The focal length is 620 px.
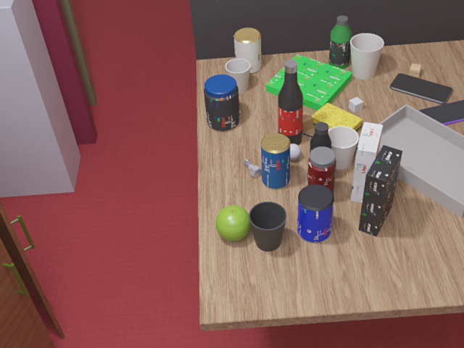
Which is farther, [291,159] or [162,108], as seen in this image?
[162,108]

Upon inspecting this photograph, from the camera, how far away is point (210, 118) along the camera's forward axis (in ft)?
5.187

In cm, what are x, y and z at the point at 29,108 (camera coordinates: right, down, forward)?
(-76.3, -24.7, 234.0)

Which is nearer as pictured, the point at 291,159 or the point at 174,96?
the point at 291,159

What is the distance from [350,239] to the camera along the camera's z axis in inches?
52.39

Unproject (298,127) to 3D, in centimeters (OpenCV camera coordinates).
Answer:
(16.1, -11.3, 150.5)

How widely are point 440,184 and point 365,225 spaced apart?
0.234m

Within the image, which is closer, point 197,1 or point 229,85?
point 229,85

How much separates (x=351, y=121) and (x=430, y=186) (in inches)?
10.96

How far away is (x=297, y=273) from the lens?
1276 millimetres

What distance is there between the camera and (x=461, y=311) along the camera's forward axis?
1220 mm

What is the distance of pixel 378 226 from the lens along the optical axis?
4.287ft

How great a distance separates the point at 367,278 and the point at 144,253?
1.318m

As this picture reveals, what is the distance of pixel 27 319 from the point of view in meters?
1.842

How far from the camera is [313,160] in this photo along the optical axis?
4.362 feet

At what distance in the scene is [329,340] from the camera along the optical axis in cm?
211.2

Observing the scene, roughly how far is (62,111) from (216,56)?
86.5 centimetres
